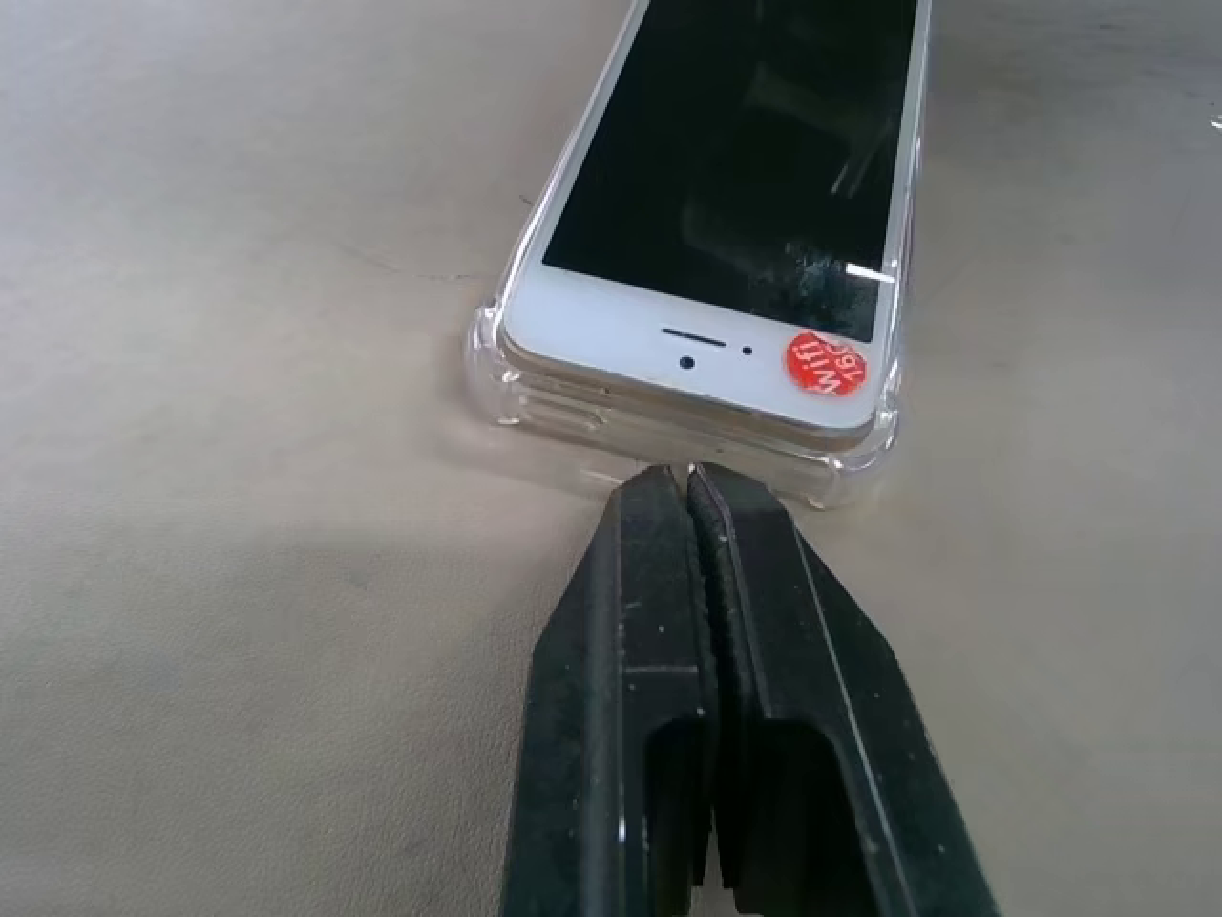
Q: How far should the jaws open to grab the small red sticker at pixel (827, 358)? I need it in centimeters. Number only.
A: 1.2
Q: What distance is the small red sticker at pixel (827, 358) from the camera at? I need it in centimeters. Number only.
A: 10.6
